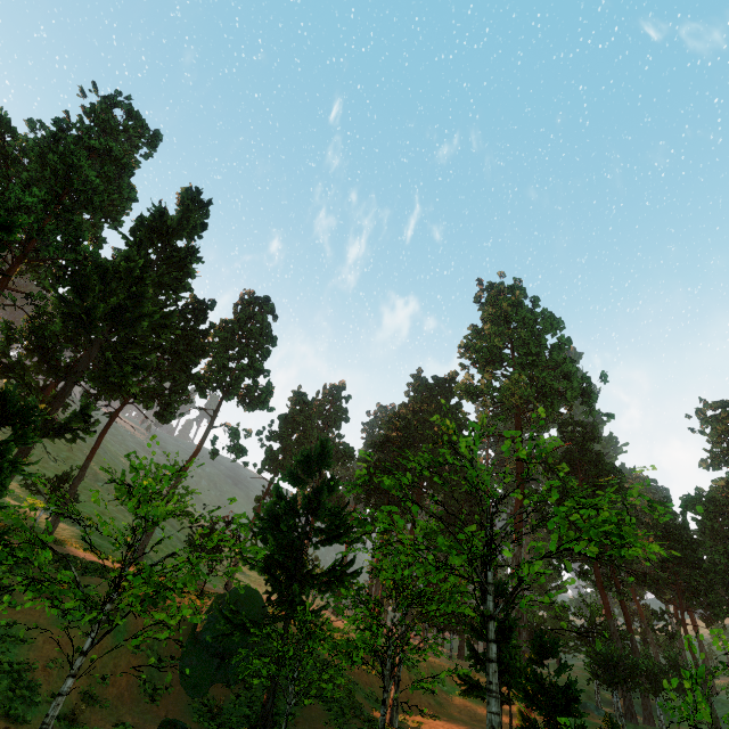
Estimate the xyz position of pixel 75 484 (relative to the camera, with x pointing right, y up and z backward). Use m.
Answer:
(-21.79, -9.07, -27.50)

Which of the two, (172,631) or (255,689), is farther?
(255,689)

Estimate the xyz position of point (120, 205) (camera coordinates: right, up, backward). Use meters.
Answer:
(-24.70, 16.06, -36.84)

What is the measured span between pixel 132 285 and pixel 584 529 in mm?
33406

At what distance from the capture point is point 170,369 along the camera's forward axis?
1433 inches

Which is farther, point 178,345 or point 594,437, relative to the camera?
point 594,437

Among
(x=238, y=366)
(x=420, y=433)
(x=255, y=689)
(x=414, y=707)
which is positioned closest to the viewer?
(x=255, y=689)

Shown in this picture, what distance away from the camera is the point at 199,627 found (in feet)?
69.6

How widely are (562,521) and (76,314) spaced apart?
32160 mm

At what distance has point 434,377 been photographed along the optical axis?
62156mm

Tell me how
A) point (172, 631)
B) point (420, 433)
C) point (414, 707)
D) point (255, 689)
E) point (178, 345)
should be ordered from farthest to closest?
point (420, 433), point (178, 345), point (414, 707), point (255, 689), point (172, 631)

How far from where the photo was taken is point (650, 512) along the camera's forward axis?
33.5 ft

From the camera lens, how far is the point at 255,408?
4425 cm

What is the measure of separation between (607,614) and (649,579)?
1549cm

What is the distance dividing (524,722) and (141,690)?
17.2 meters

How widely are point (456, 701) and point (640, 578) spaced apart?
33.2 metres

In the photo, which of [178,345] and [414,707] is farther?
[178,345]

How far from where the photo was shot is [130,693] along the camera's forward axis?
1677 centimetres

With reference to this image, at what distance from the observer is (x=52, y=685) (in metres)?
14.3

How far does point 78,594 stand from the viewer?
312 inches

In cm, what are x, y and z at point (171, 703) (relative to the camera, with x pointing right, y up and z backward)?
(-922, -1618, -1741)

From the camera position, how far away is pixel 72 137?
27688 mm

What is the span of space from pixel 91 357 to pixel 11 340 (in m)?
4.99
